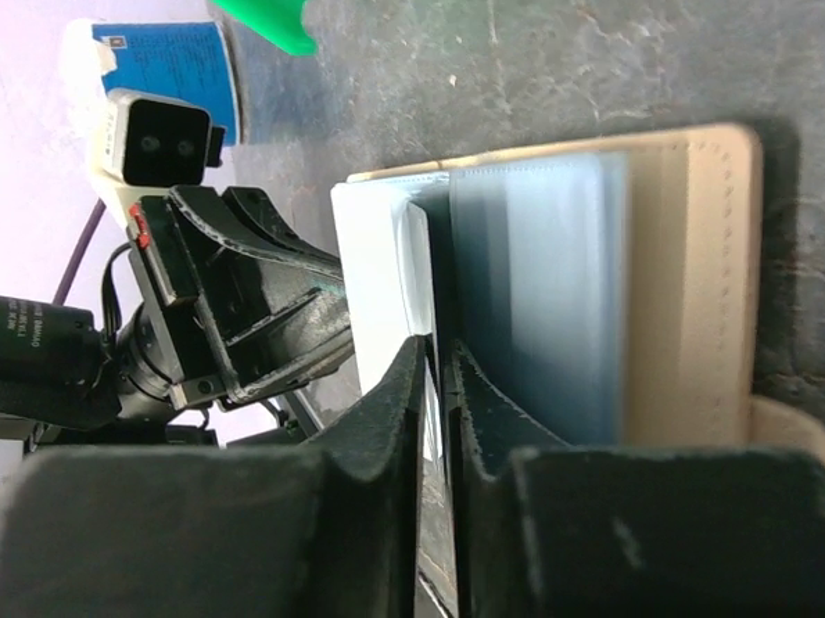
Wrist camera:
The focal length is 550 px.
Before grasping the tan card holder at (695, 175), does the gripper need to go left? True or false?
false
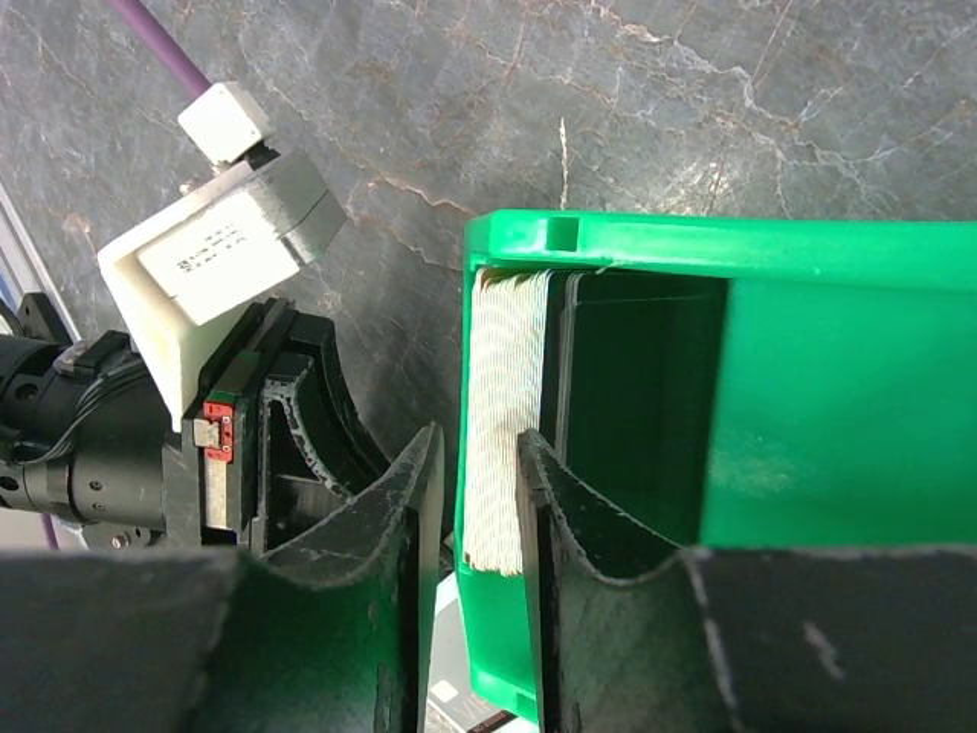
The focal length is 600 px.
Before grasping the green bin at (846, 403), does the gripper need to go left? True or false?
false
